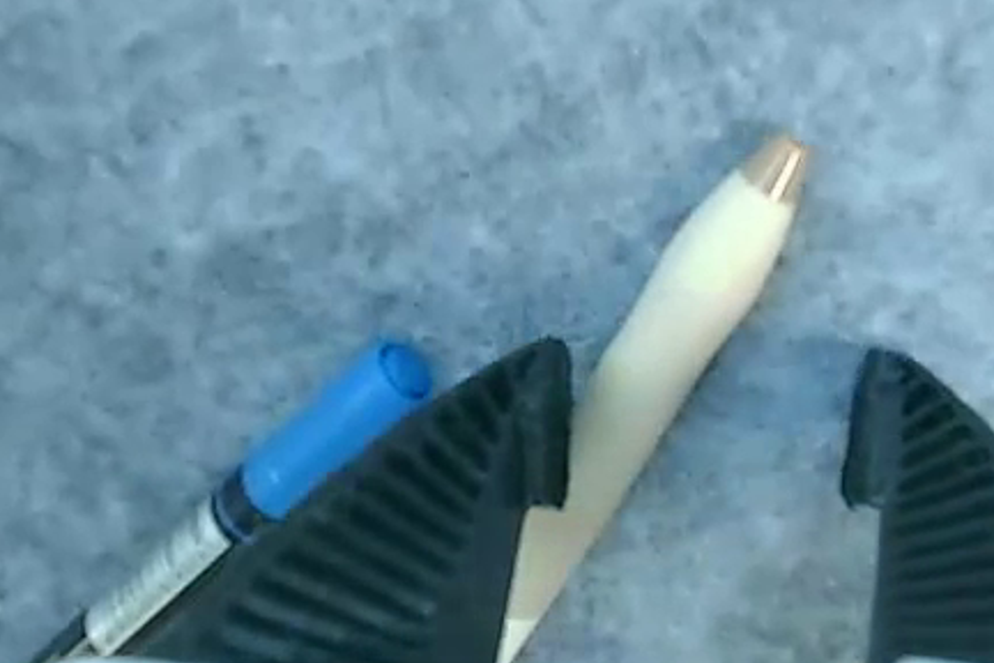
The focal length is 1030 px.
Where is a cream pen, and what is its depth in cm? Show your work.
Location: (679, 316)
Edges: (593, 373), (670, 424)
Span in pixels = √((670 - 593)² + (424 - 373)²) = 92 px
Actual span ≈ 1.1 cm
Depth = focal length × actual span / span in pixels = 1030 × 1.1 / 92 = 12.3 cm
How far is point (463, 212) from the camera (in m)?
0.12
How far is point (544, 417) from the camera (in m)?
0.11
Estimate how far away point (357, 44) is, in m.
0.12
